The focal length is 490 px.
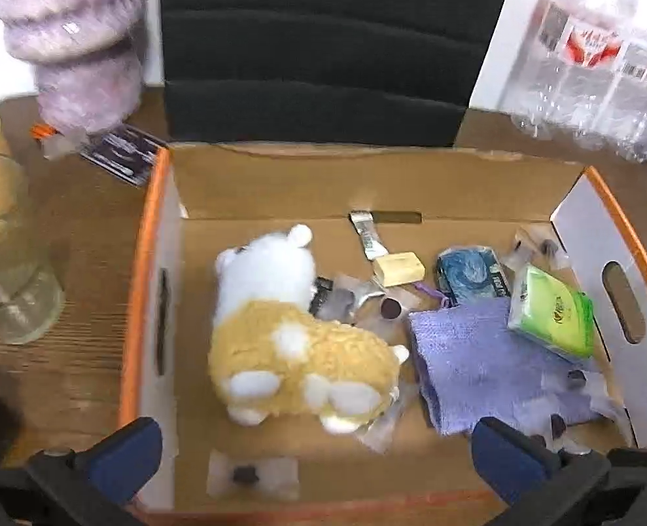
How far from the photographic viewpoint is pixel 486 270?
0.341 m

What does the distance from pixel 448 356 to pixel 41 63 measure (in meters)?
0.382

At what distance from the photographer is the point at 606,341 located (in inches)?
12.70

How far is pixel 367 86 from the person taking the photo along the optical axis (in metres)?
0.380

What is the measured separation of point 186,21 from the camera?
1.075 ft

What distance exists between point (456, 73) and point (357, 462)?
297 millimetres

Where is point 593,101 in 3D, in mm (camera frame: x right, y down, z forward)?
(293, -181, 455)

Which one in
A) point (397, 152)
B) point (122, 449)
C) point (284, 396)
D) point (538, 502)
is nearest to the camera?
point (538, 502)

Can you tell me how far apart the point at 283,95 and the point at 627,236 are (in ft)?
0.949

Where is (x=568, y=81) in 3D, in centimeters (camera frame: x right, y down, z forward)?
(25.2, -19.1, 43.5)

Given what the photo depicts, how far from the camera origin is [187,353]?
290mm

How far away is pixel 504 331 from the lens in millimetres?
304

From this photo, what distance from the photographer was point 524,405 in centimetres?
27.8

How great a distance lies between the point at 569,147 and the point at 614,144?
0.262 feet

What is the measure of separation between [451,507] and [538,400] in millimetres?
90

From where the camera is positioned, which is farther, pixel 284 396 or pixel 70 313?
pixel 70 313

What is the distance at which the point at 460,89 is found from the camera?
1.225ft

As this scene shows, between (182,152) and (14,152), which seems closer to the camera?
(182,152)

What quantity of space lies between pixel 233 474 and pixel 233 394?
5.2 centimetres

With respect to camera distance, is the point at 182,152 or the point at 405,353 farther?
the point at 182,152

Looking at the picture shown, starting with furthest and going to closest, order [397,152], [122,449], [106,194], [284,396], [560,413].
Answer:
1. [106,194]
2. [397,152]
3. [560,413]
4. [284,396]
5. [122,449]

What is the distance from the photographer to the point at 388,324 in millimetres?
314

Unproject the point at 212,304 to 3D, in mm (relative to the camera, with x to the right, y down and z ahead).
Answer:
(-72, 27, 314)
